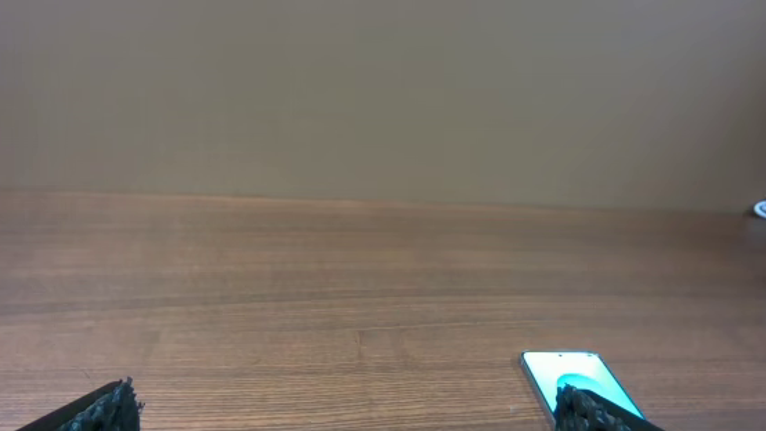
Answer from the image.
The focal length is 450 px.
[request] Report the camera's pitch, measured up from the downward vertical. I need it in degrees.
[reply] 65 degrees
